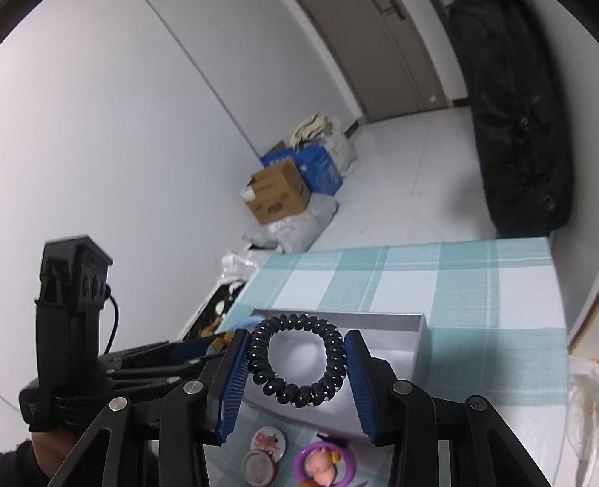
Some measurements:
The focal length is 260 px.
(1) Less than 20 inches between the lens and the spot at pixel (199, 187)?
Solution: no
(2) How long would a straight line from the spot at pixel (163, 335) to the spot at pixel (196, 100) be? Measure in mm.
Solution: The real-world distance between the spot at pixel (163, 335) and the spot at pixel (196, 100) is approximately 1142 millimeters.
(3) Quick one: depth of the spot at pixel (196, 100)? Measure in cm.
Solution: In camera coordinates, the spot at pixel (196, 100) has a depth of 112.1 centimeters.
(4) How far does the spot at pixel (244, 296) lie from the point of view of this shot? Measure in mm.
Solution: The spot at pixel (244, 296) appears at a camera distance of 416 millimeters.
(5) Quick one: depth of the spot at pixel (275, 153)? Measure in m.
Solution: The estimated depth of the spot at pixel (275, 153) from the camera is 1.371 meters.
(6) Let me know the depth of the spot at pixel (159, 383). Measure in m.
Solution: From where the picture was taken, the spot at pixel (159, 383) is about 0.105 meters away.
